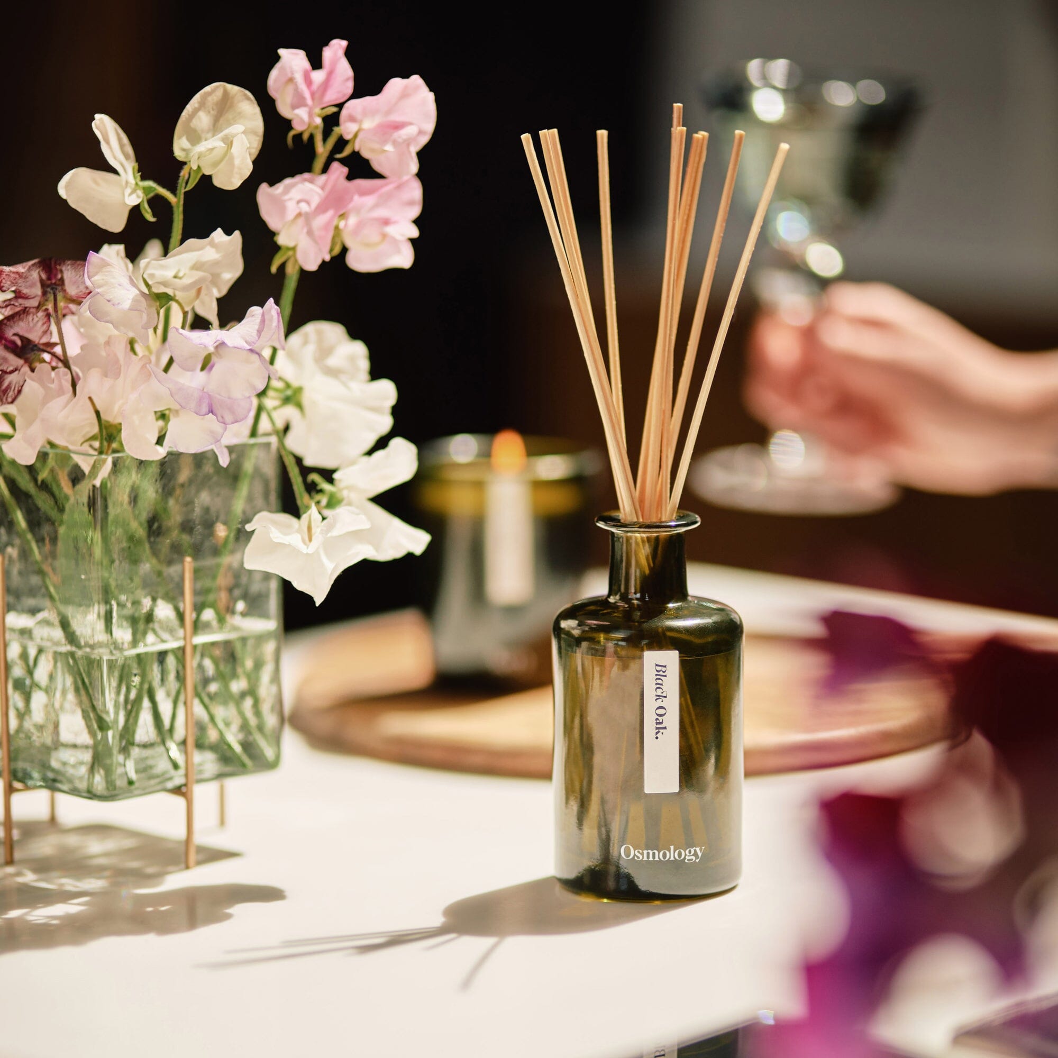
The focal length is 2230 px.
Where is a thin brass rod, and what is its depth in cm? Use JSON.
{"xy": [188, 709], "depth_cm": 83.3}
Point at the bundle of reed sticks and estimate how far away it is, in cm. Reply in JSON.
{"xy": [677, 252], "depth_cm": 79.2}
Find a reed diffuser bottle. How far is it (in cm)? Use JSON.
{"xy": [648, 618], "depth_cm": 79.3}
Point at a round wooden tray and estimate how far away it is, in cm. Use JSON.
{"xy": [528, 713], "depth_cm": 102.0}
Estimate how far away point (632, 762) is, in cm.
78.9
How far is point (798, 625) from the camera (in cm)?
116.8
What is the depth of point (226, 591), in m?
0.862
